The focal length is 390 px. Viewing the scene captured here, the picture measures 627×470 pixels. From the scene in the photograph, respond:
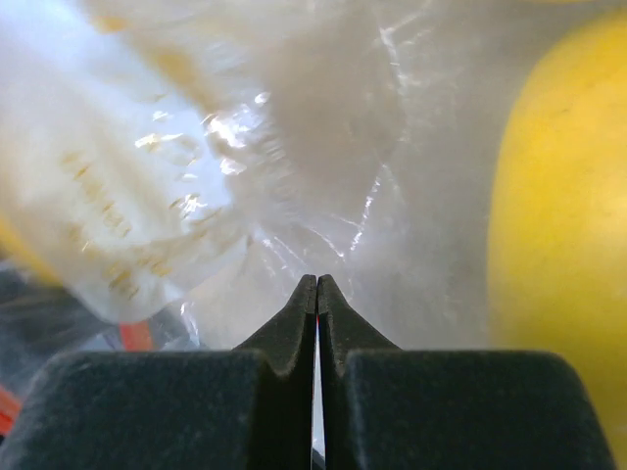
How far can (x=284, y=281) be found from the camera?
0.220 meters

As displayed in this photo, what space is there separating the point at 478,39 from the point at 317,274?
12.7cm

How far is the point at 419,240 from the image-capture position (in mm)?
154

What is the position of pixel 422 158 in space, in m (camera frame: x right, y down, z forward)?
(0.037, -0.030, 0.139)

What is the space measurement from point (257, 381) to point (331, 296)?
82 millimetres

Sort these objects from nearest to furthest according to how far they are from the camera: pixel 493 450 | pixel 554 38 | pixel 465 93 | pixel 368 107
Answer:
pixel 493 450 → pixel 554 38 → pixel 465 93 → pixel 368 107

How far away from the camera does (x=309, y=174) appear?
18.2 centimetres

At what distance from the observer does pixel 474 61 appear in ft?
0.374

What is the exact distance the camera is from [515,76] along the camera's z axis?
108 mm

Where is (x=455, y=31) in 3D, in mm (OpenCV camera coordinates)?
(41, -63, 115)

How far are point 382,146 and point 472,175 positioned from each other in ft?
0.124

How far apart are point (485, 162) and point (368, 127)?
1.89 inches

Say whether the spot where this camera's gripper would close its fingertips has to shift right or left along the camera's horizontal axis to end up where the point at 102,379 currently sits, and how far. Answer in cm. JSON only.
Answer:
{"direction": "left", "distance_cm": 1.8}

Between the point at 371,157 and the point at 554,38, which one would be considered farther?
the point at 371,157

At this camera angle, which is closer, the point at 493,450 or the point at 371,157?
the point at 493,450

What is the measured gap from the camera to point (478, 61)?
113 mm

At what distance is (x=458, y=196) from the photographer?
134mm

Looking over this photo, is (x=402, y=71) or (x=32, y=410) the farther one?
(x=402, y=71)

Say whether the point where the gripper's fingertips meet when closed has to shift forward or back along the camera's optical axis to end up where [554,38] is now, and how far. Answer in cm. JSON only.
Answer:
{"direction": "back", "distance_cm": 5.0}

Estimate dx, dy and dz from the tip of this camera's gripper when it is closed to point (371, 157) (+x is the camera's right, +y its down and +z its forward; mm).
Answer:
(22, -50, 7)

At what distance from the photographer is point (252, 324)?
0.648 feet

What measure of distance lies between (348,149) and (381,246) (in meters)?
0.044

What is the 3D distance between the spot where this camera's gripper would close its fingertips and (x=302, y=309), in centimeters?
4.6

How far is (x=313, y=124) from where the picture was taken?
168mm

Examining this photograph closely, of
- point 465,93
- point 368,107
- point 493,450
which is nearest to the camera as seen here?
point 493,450

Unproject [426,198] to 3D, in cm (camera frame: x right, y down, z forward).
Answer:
(4.0, -1.6, 14.4)

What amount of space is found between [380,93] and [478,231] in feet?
0.200
